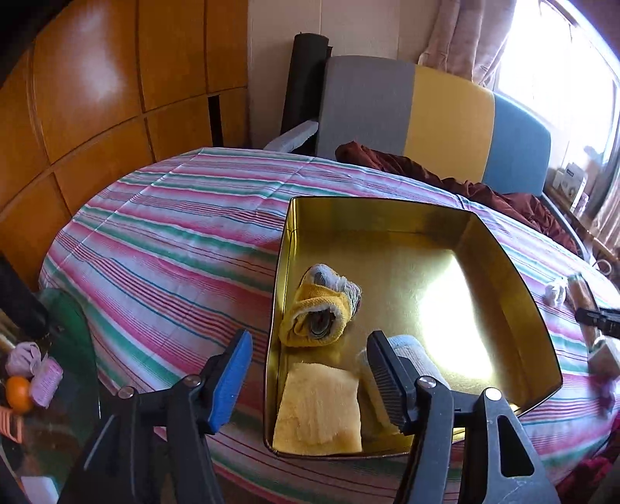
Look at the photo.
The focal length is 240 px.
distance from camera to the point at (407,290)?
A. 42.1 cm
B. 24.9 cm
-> B. 24.9 cm
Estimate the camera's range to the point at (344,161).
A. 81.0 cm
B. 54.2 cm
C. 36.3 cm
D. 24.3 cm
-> B. 54.2 cm
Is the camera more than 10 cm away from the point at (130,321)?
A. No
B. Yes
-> B. Yes
